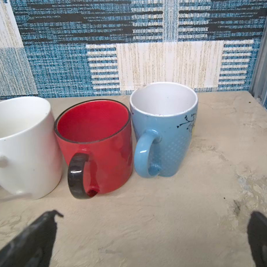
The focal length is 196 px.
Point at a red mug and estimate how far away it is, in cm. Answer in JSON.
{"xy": [97, 147], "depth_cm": 20.2}
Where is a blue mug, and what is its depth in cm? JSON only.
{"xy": [166, 129], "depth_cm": 21.0}
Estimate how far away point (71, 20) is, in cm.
42.9
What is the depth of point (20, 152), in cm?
19.5
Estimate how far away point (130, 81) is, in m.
0.499
